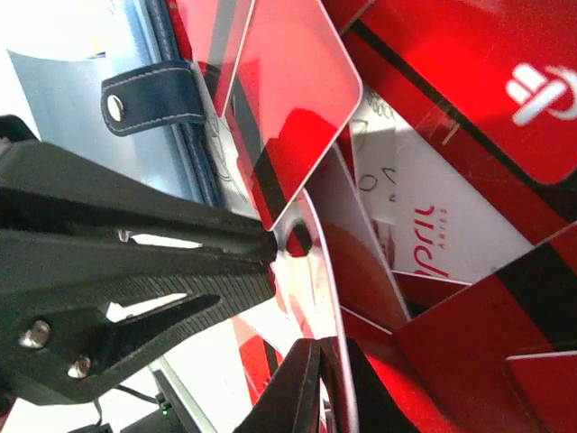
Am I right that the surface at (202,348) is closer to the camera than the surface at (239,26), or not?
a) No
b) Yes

a

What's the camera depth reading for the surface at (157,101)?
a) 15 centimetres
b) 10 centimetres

a

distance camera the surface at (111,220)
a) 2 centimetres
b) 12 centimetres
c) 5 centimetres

b

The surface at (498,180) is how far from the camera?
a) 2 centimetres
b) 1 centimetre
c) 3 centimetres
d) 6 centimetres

d

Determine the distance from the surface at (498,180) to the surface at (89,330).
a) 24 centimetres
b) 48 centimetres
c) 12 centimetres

c

